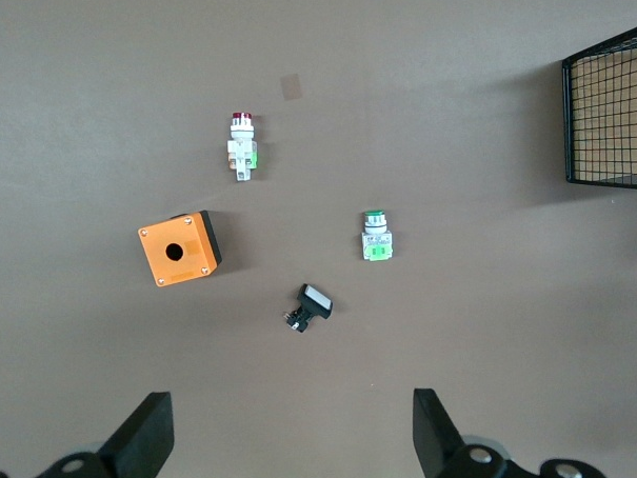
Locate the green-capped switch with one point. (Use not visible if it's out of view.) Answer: (374, 237)
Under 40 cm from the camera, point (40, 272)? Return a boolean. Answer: False
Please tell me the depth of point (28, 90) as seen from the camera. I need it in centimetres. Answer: ~53 cm.
